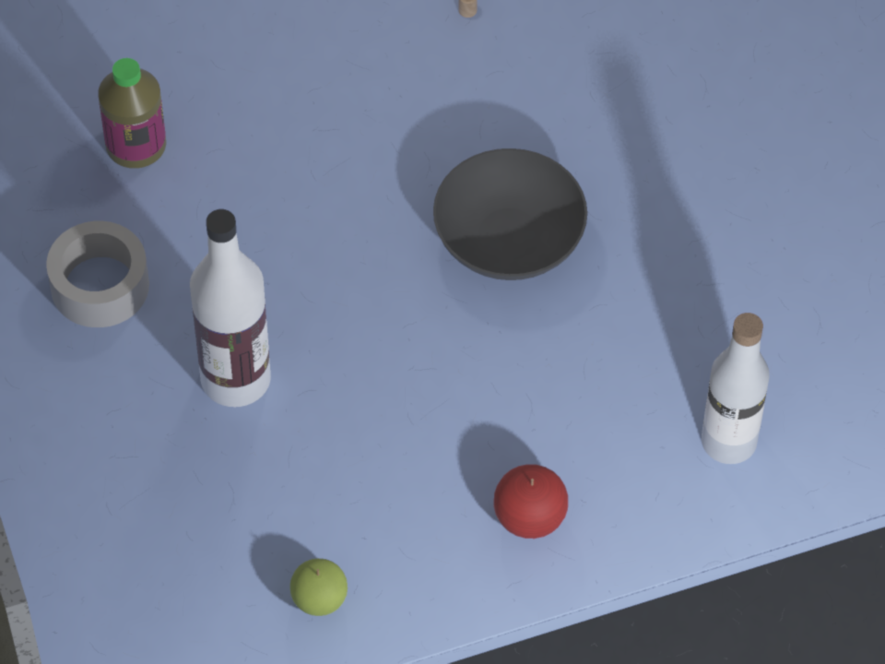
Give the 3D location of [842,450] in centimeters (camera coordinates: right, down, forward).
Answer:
(42.6, 12.6, 337.0)

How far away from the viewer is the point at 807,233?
11.538ft

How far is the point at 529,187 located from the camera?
11.582ft

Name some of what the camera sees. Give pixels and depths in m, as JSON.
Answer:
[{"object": "bottle", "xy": [230, 318], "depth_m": 3.243}]

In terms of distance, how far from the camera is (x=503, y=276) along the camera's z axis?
3.43 meters

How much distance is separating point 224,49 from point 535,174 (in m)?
0.40

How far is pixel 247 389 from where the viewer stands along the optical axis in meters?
3.37

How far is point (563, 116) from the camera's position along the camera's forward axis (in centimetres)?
359.9

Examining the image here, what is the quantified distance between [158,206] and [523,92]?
0.44m

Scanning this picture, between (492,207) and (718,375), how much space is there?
407 mm

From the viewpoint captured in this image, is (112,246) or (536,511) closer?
(536,511)

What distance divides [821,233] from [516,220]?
0.34 meters

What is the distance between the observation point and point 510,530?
3.28 m

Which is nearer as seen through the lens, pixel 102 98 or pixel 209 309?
pixel 209 309

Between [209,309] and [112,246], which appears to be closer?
[209,309]

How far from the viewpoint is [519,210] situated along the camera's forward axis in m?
3.53

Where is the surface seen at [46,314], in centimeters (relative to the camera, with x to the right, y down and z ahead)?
(-43.3, -2.0, 345.5)

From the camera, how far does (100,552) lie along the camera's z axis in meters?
3.30
